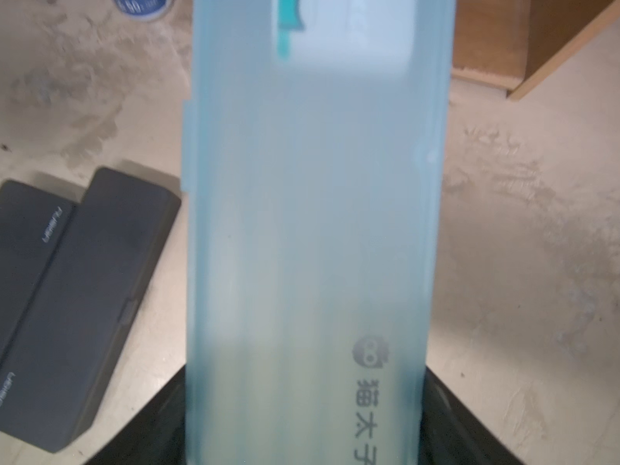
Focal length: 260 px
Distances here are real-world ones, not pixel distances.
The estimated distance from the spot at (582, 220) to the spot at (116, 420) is 44.1 cm.
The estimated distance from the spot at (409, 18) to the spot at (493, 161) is 23.7 cm.
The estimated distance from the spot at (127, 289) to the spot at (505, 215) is 33.5 cm.
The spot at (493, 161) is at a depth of 25.8 cm.
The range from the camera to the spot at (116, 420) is 20.9 cm.
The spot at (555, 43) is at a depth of 21.9 cm.
